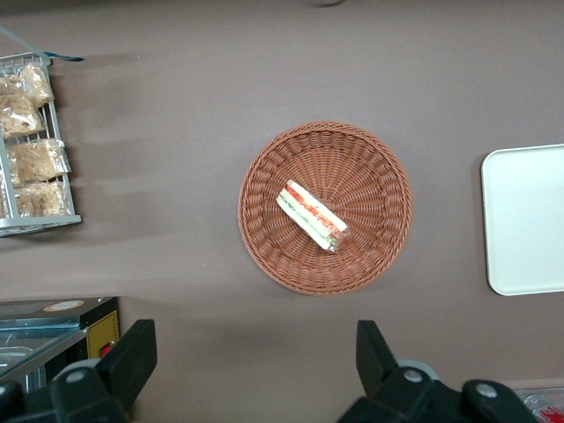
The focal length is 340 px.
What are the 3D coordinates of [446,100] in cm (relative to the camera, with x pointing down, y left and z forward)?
(-20.9, -29.3, 61.5)

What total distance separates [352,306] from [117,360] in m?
0.56

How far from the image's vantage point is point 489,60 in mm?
610

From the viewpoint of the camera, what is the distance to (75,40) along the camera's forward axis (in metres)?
0.64

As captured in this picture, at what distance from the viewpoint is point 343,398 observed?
2.102 ft

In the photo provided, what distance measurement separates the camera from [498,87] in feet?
2.00

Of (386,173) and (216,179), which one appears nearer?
(386,173)

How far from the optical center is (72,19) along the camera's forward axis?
633 mm

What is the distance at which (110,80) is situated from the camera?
2.084ft

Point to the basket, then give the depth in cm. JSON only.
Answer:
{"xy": [370, 168], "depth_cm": 61.1}

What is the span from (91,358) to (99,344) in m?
0.03

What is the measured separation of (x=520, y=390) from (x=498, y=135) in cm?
47.0

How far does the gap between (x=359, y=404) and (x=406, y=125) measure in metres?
0.61

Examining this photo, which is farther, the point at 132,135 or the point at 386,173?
the point at 132,135

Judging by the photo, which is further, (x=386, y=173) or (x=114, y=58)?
(x=114, y=58)

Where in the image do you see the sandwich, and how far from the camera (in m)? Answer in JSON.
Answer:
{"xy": [310, 216], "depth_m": 0.561}

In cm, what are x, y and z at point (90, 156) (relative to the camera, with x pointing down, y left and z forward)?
(-11.3, 36.6, 64.1)

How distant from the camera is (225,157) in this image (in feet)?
2.08

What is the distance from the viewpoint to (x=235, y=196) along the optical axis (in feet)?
2.08
